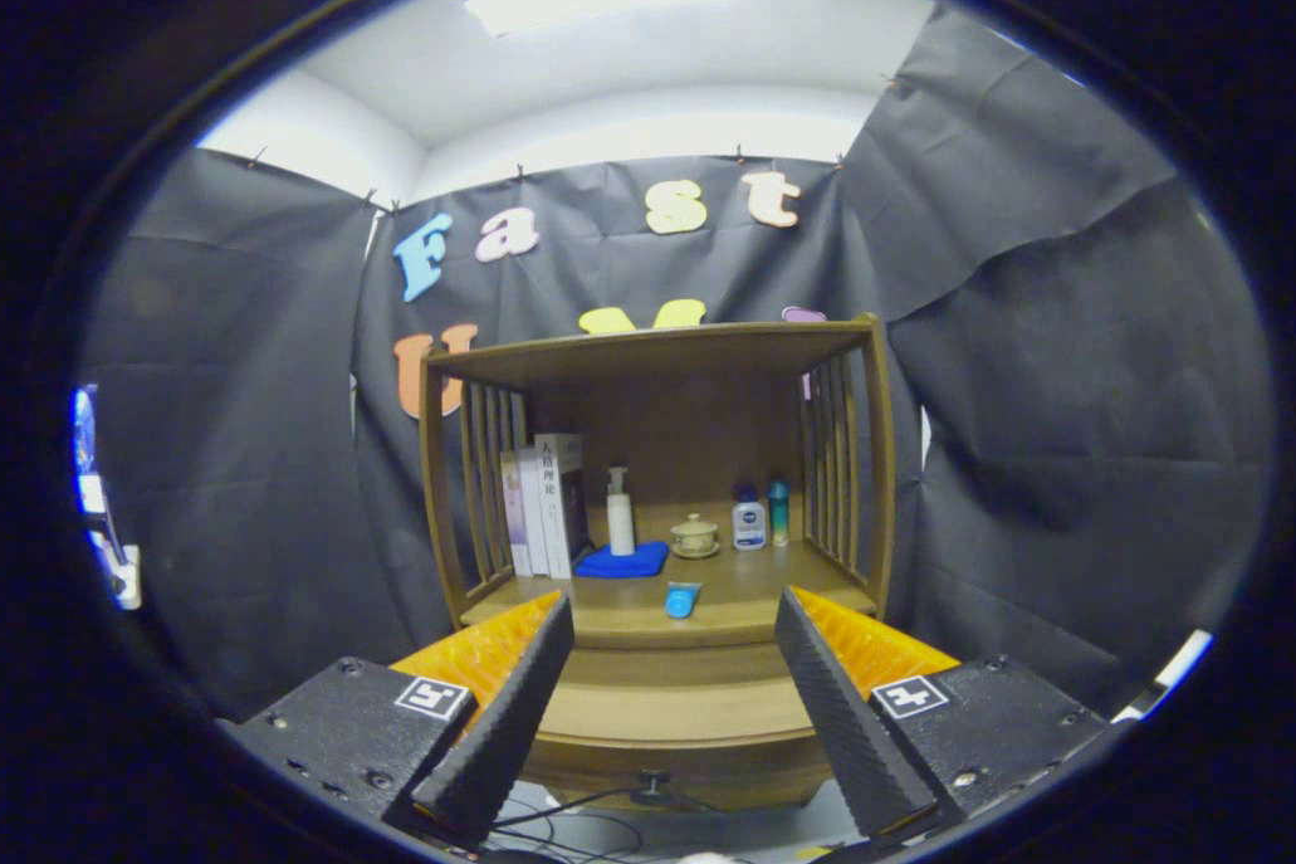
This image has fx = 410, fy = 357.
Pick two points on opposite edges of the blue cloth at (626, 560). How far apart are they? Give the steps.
Actual size ≈ 15.4 cm
Edge pixels: (576, 566), (667, 557)
Size in the image = sqrt((667 - 576)^2 + (566 - 557)^2) = 91 px
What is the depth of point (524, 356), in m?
0.454
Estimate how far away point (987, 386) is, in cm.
68.8
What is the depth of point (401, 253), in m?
1.091
